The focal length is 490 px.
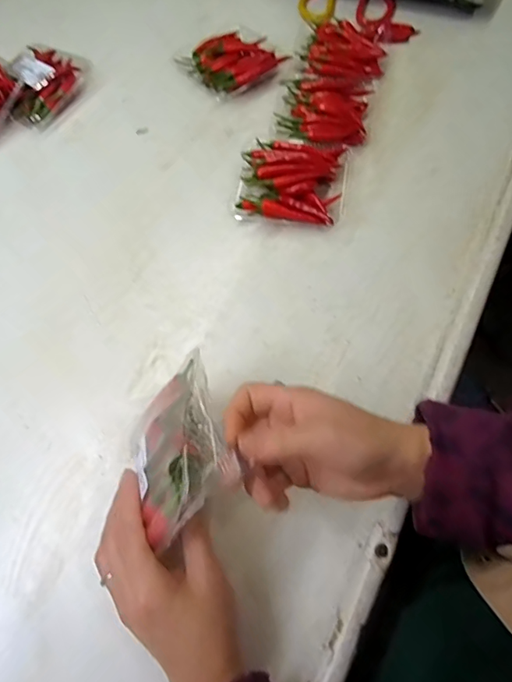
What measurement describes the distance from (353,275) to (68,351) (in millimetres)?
297

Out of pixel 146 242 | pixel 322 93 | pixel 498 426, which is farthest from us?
pixel 322 93

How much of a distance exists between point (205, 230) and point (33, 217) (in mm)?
208

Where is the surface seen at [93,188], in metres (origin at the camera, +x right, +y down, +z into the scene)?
(-0.199, -0.188, 0.571)

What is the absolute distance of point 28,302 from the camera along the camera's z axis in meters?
0.504

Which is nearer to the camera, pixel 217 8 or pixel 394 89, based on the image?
pixel 394 89

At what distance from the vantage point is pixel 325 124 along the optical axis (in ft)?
1.826

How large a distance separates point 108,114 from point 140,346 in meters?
0.353

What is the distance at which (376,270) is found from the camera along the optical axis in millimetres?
506

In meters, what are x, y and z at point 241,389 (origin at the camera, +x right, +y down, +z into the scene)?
(-0.010, 0.031, 0.345)

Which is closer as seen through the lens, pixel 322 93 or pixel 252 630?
pixel 252 630

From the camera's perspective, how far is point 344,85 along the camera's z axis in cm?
60.8

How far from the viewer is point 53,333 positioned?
1.602 ft

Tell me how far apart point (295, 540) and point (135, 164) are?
1.498 feet

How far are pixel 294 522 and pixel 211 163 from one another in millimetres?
401

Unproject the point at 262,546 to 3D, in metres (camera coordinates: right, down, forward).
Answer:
(0.004, 0.160, 0.413)

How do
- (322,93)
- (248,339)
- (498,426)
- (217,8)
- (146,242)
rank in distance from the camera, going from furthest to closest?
1. (217,8)
2. (322,93)
3. (146,242)
4. (248,339)
5. (498,426)

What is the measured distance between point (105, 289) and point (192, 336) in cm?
10.9

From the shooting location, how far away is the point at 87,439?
17.58 inches

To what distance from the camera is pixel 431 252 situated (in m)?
0.516

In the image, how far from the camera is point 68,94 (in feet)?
2.044

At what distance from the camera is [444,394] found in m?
0.431
